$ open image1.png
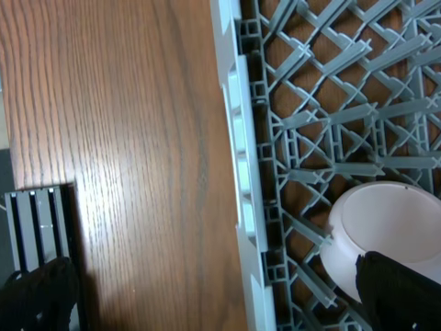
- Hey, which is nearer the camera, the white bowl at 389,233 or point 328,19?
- The white bowl at 389,233 is closer.
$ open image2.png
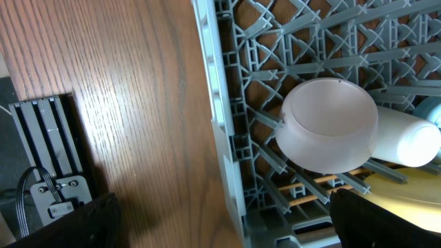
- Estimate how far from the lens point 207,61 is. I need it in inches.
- Close to 10.6 inches.
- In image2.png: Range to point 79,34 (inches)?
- 11.0 inches from the camera.
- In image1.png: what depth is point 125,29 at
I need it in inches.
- About 12.9 inches.
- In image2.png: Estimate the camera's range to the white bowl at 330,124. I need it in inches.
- Looks like 9.1 inches.
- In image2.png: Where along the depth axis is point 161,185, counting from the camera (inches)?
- Its depth is about 13.0 inches.
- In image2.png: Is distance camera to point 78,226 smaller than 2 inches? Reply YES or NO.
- NO
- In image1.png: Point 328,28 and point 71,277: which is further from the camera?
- Looks like point 328,28.
